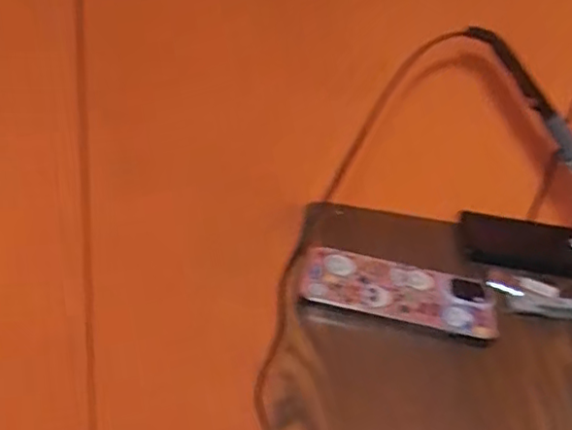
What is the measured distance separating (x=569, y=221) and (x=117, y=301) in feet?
1.57

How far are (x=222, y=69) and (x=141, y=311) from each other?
0.44 metres

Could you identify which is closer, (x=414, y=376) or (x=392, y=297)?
(x=414, y=376)

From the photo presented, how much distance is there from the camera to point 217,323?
723mm

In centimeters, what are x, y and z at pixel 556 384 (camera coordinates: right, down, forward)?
(17.6, 11.0, 39.7)

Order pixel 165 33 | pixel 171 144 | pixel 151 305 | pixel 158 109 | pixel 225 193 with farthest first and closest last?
pixel 151 305
pixel 225 193
pixel 171 144
pixel 158 109
pixel 165 33

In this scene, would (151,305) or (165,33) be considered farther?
(151,305)

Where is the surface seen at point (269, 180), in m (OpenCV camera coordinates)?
(-0.014, -0.030, 0.531)

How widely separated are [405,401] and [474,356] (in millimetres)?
66

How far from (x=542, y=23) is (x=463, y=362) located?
0.856 ft

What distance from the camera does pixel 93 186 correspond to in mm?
505

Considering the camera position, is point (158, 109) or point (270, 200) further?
point (270, 200)

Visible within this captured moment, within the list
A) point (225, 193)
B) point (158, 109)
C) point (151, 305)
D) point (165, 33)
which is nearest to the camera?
point (165, 33)

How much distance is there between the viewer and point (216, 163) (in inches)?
18.92

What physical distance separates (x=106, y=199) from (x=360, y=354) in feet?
0.85

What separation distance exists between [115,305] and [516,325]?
0.45 m

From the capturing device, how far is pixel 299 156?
519 millimetres

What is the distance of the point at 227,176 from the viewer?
0.50 m

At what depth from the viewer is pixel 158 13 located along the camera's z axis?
21.7 cm

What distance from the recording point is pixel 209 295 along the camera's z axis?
2.257 ft

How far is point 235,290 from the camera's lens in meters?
0.69

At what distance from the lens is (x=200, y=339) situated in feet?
2.42

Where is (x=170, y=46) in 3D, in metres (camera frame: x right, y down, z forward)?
(-0.052, -0.076, 0.275)
